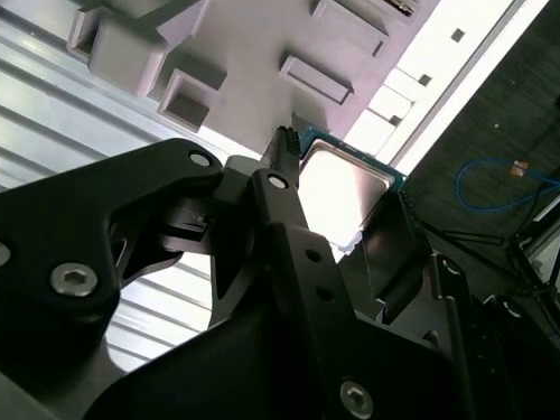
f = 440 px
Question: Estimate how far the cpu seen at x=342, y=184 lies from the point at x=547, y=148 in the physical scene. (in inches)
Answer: 53.4 inches.

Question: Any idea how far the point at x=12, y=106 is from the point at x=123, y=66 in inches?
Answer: 9.0 inches.

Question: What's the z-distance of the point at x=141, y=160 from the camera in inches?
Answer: 3.9 inches.

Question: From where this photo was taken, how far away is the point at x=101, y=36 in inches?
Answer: 8.0 inches.

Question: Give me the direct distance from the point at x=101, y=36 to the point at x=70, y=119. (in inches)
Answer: 8.1 inches.

